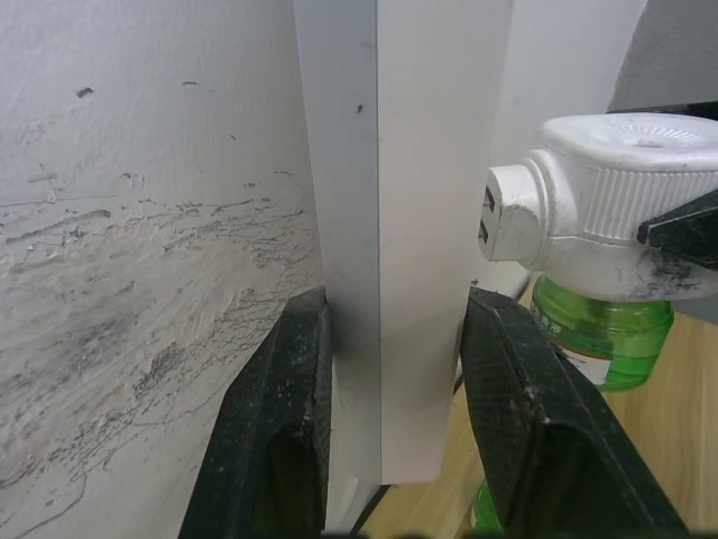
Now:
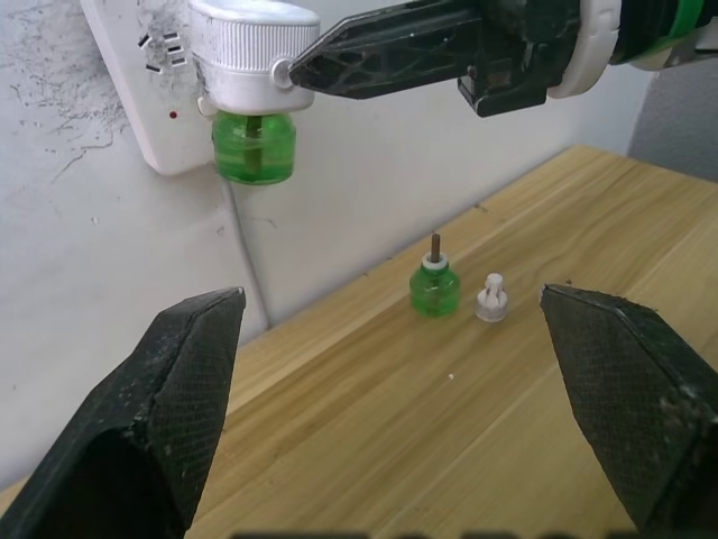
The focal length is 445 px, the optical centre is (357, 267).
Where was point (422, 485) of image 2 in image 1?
out of view
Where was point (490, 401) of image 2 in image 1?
out of view
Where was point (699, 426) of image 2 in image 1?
on the gripper
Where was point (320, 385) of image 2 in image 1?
out of view
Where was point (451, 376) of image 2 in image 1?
out of view
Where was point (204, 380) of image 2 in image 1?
on the gripper
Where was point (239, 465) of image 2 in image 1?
out of view
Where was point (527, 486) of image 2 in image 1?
out of view
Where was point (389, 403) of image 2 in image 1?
out of view
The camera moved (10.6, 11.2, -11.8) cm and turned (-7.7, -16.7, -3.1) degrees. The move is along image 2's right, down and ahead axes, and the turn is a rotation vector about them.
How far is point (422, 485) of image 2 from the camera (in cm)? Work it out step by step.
In image 1: out of view, so can't triangulate
Depth by eye ≈ 27.8 cm
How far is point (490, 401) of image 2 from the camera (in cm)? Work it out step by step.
In image 1: out of view, so can't triangulate
Depth by eye ≈ 31.8 cm
